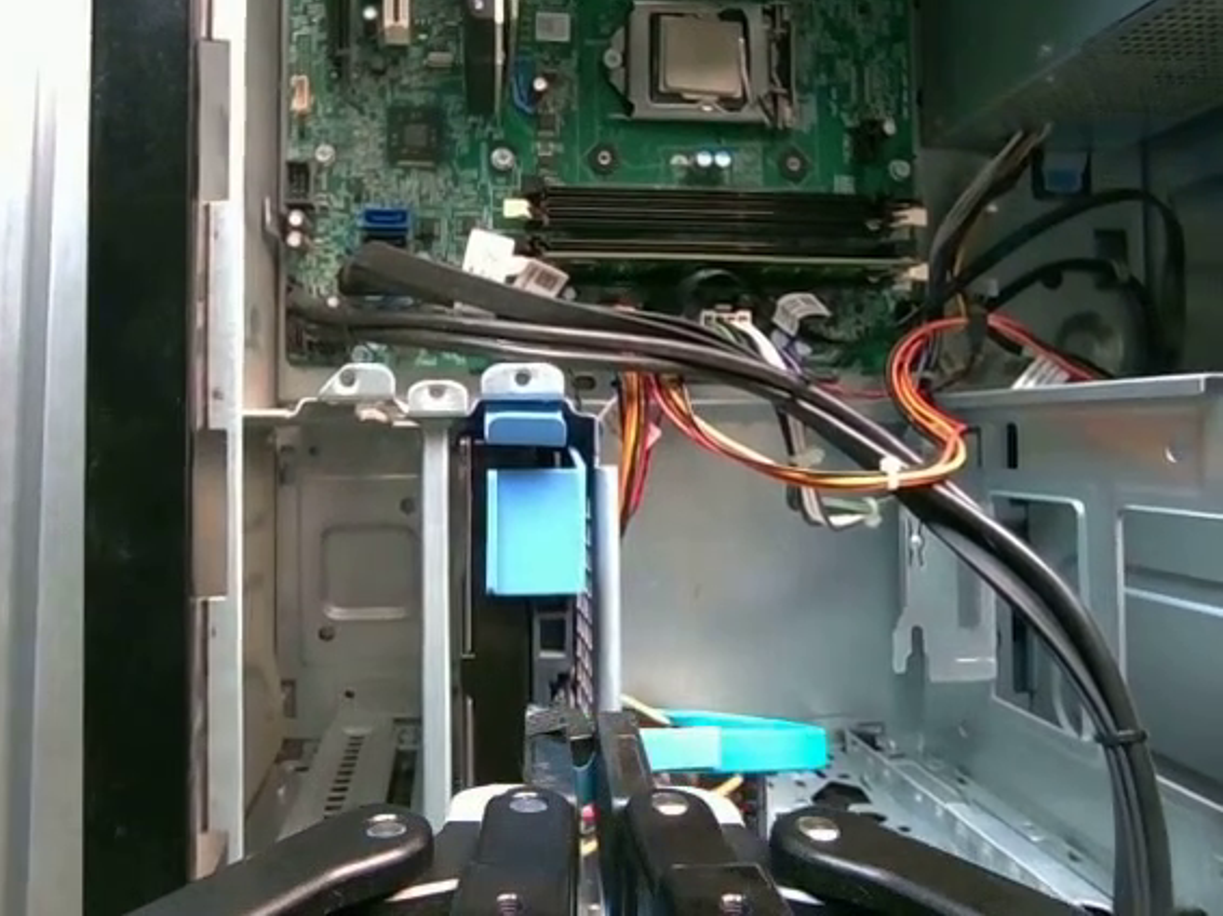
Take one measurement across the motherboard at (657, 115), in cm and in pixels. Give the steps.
Real span ≈ 24.3 cm
Edge pixels: (288, 115), (912, 115)
Span in pixels = 912 − 288 = 624 px
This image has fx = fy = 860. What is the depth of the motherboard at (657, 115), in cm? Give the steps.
Depth = focal length × real span / span in pixels = 860 × 24.3 / 624 = 33.5 cm
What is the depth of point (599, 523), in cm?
18.7
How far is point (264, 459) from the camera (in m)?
0.30
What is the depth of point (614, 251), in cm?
31.7
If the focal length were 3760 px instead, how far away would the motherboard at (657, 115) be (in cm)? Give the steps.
Depth = focal length × real span / span in pixels = 3760 × 24.3 / 624 = 146.4 cm
